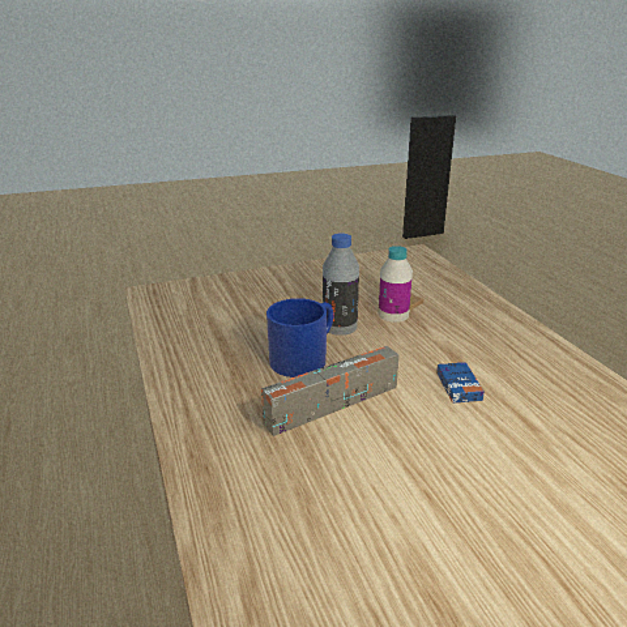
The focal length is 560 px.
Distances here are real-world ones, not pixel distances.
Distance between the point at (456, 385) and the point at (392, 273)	232 millimeters
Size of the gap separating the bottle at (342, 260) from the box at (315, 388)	133 millimeters
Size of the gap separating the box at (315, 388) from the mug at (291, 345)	61 millimeters
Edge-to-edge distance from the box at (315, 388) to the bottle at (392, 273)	167 millimeters
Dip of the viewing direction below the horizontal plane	28 degrees
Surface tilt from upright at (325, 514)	90 degrees
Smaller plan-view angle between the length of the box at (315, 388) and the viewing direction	60 degrees
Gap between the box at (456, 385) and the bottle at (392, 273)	157 millimeters
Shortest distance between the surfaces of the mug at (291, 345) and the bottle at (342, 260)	16 millimeters
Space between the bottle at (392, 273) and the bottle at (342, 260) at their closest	47 millimeters
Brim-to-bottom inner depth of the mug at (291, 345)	79 millimeters
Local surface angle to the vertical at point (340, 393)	0 degrees
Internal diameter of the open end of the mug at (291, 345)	76 millimeters
